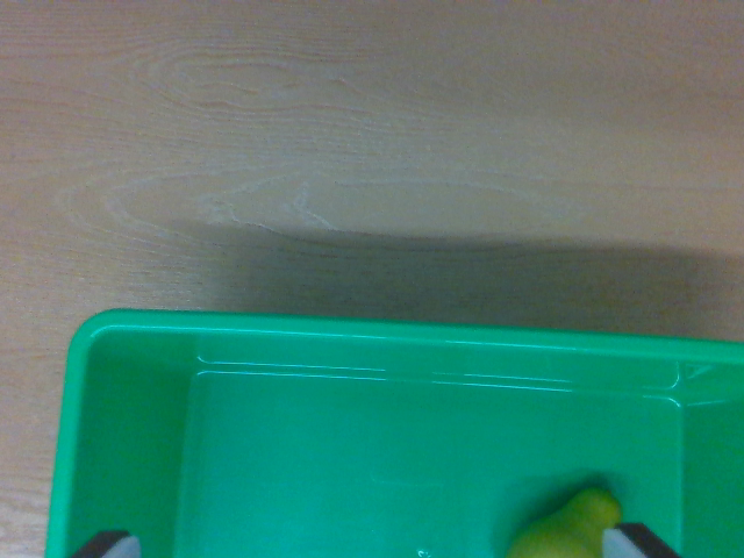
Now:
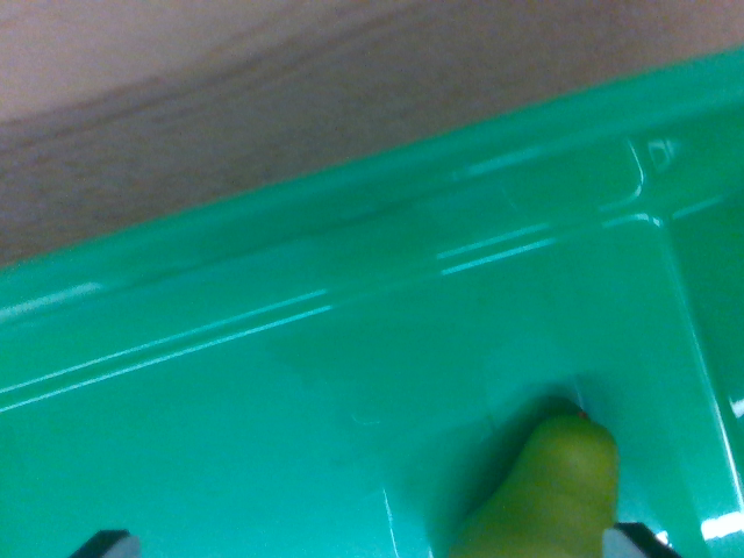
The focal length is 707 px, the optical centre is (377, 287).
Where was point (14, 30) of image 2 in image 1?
[382, 191]
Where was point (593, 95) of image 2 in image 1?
[670, 340]
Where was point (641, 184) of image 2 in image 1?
[675, 383]
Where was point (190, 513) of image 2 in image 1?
[377, 467]
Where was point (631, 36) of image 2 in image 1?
[694, 304]
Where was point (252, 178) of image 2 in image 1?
[473, 304]
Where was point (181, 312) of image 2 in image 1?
[417, 359]
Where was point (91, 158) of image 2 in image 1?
[395, 266]
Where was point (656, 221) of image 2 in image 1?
[677, 403]
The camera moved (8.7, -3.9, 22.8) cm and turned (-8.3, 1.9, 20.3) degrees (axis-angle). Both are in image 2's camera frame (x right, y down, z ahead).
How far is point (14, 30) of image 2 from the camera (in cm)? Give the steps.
In image 1: (382, 191)
Lens distortion: small
With the camera's turn undone = (382, 191) rotated by (8.3, -1.9, -20.3) degrees = (306, 94)
Parallax in x = 306 - 14 = 292 px
Pixels from centre = 306 - 377 = -71 px
Depth = (focal length * move right - pixels from centre * move ahead) / parallax = (707 * 8.7 - (-71) * 22.8) / 292 = (6150.9 - (-1618.8)) / 292 = 7769.7 / 292 = 26.6 cm
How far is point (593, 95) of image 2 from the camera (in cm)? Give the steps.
In image 1: (670, 340)
Lens distortion: small
With the camera's turn undone = (670, 340) rotated by (8.3, -1.9, -20.3) degrees = (628, 139)
Parallax in y = 139 - 95 = 44 px
Pixels from centre = 139 - 287 = -148 px
Depth = (focal length * move down - pixels from centre * move ahead) / parallax = (707 * (-3.9) - (-148) * 22.8) / 44 = (-2757.3 - (-3374.4)) / 44 = 617.1 / 44 = 14.0 cm
